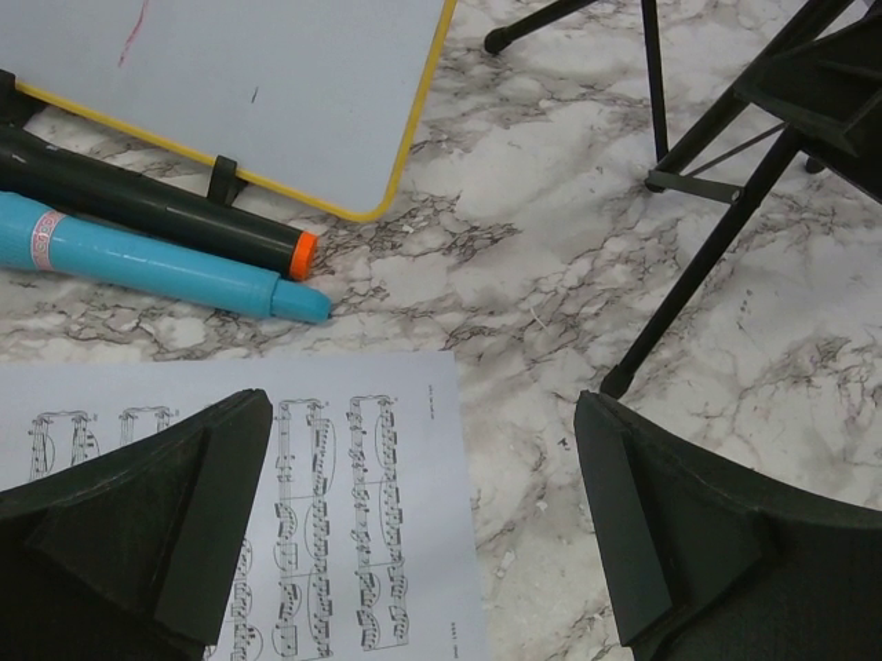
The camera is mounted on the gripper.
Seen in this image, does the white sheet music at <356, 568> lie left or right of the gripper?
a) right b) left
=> b
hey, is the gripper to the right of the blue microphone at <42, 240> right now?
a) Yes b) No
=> a
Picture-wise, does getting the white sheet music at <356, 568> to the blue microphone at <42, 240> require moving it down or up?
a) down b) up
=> b
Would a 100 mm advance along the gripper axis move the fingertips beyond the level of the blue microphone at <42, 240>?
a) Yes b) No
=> b
